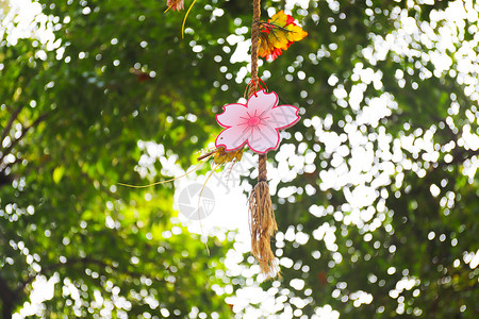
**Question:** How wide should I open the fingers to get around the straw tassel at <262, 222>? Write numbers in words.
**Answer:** Three centimetres

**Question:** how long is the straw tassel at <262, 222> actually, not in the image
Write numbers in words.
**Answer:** Twelve centimetres

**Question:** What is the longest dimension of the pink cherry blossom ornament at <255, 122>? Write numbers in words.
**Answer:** Nine centimetres

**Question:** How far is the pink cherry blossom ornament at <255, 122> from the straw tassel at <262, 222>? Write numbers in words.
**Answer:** Ten centimetres

